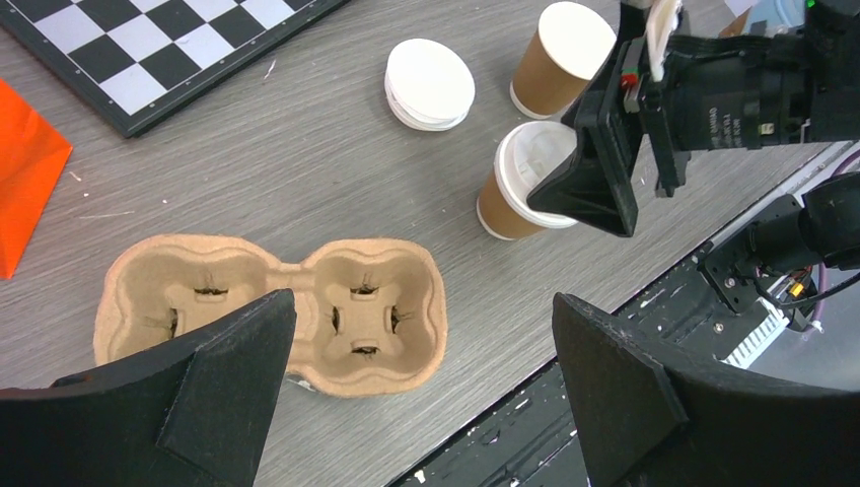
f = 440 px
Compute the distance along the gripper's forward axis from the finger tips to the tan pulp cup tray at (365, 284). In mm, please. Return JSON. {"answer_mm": 110}
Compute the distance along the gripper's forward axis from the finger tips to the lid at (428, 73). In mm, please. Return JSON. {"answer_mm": 324}
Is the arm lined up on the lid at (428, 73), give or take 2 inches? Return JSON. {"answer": false}
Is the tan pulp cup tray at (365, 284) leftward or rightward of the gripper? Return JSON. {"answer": "left"}
